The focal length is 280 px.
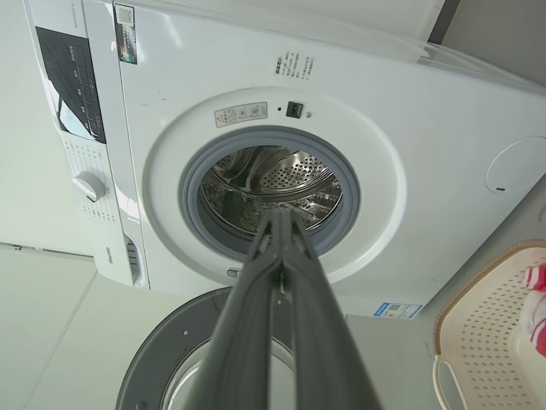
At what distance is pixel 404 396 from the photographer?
0.810 metres

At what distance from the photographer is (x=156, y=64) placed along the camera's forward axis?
1.201ft

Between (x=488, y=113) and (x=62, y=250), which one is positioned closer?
(x=488, y=113)

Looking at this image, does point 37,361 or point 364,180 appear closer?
point 364,180

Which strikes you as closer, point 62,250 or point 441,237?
point 441,237

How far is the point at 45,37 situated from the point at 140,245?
1.255ft

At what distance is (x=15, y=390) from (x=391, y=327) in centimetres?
133.0

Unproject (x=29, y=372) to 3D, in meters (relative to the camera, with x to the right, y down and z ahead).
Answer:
(-0.903, 0.621, 1.018)

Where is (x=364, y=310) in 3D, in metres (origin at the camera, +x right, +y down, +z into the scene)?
(0.235, 0.272, 0.729)

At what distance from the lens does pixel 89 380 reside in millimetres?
1030

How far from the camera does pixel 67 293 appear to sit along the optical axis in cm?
128.2

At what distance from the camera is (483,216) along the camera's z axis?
528 millimetres

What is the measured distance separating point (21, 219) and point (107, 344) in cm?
74.0

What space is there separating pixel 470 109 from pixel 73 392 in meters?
1.419

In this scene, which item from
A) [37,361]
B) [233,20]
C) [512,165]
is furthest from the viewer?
[37,361]

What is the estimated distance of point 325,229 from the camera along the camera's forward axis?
2.057ft

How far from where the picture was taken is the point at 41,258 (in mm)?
1397

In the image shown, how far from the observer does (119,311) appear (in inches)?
49.26

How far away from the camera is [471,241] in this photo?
0.572 m

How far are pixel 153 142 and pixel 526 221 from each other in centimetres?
68.3

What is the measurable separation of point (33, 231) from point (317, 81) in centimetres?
160.0

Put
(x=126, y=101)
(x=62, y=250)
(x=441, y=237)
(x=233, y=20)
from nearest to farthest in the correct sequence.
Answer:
1. (x=233, y=20)
2. (x=126, y=101)
3. (x=441, y=237)
4. (x=62, y=250)

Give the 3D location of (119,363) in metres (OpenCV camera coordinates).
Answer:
(-0.595, 0.614, 1.088)
